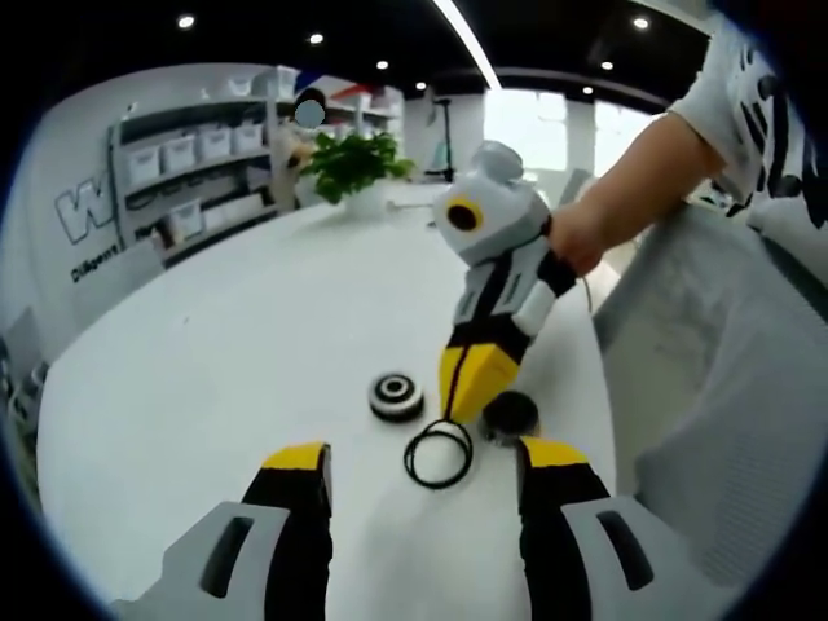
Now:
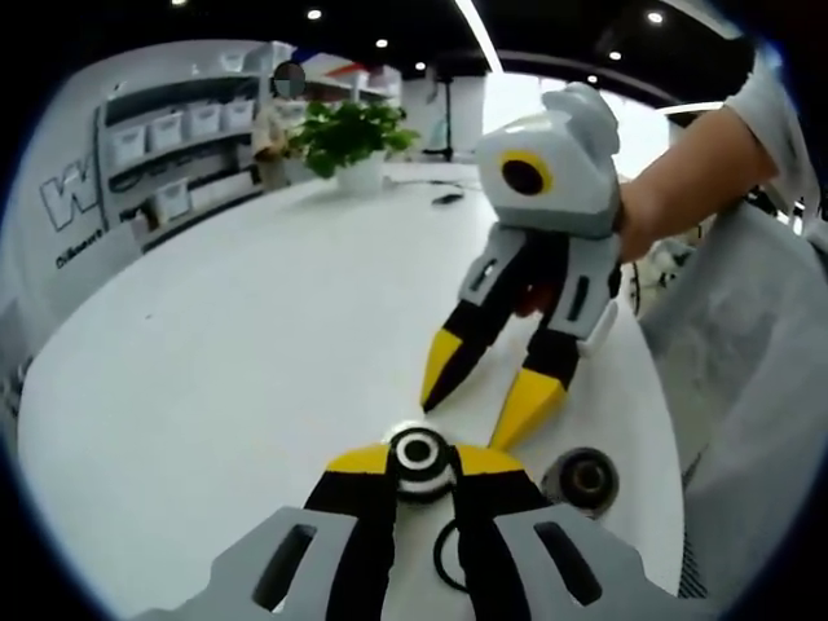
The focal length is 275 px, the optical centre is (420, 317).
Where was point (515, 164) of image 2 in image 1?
[456, 209]
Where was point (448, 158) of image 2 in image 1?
[449, 178]
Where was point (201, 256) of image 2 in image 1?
[226, 273]
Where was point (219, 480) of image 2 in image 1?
[259, 421]
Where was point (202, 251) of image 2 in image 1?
[227, 268]
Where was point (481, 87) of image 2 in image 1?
[481, 105]
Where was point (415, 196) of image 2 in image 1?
[415, 219]
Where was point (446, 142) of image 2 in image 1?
[447, 163]
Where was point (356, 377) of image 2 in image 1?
[360, 353]
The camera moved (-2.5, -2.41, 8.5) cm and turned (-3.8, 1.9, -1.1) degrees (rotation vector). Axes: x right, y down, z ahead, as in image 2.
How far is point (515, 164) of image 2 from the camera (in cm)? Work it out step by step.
Match in image 1: (456, 209)
Lens distortion: too large to triangulate
Depth by eye ≈ 11.6 cm
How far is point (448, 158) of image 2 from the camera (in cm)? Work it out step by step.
Match in image 1: (449, 178)
Lens distortion: too large to triangulate
Depth by eye ≈ 185.7 cm
